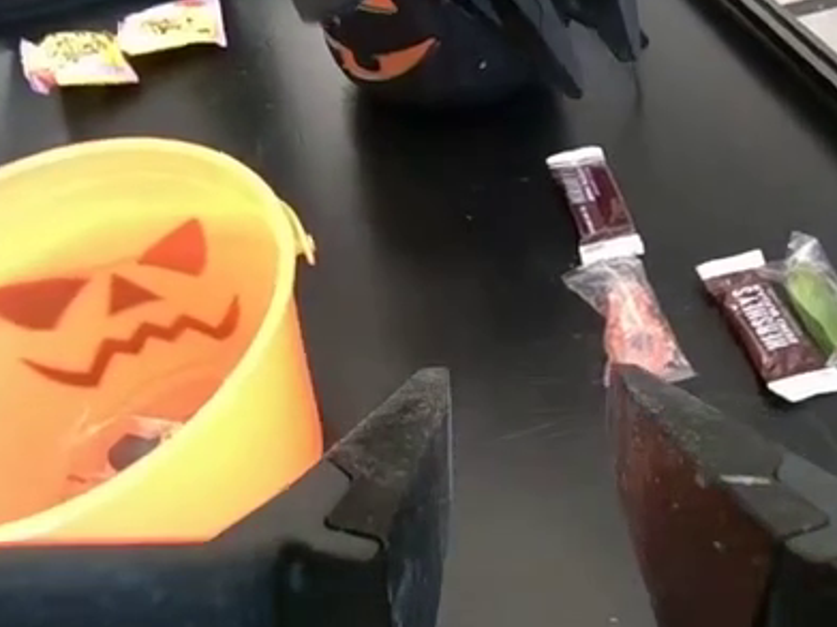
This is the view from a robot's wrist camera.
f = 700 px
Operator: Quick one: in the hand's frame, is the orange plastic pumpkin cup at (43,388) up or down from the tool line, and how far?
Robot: The gripper should go 0.079 m down.
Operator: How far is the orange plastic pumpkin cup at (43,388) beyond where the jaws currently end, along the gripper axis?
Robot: That'd be 0.151 m.
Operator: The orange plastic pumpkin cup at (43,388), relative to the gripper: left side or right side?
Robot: Left, no doubt.
